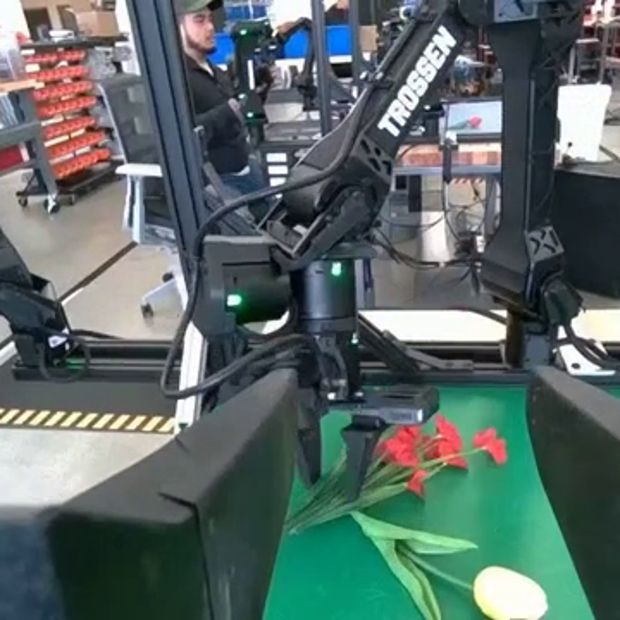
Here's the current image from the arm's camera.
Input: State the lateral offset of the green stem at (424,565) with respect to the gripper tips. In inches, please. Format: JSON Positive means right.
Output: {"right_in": 1.7}
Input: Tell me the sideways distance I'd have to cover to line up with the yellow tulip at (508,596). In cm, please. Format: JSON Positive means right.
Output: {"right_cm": 9.5}
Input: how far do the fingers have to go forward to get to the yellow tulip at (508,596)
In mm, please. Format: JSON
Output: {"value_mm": 188}
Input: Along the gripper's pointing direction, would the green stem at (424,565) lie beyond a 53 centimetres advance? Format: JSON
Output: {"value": false}
